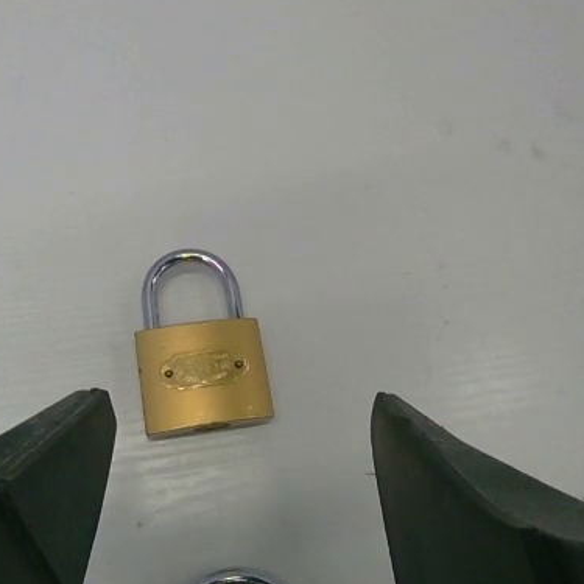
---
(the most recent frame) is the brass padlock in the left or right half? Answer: left
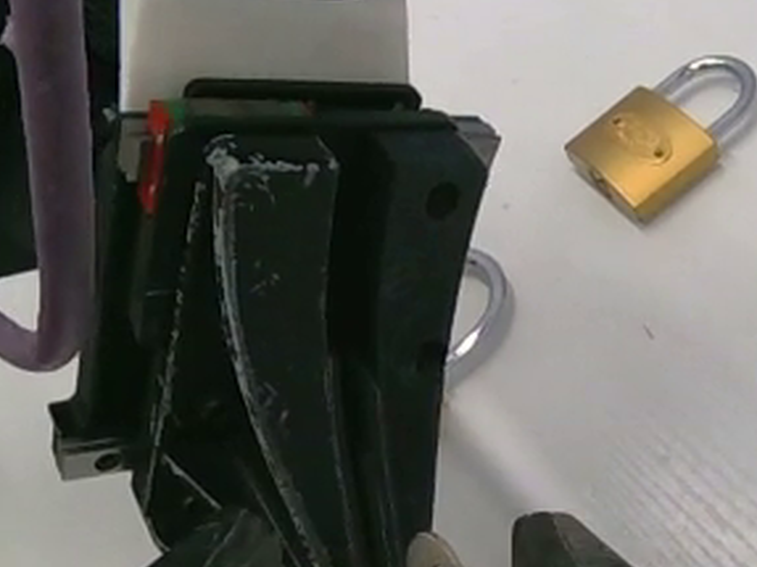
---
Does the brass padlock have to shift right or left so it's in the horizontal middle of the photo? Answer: left
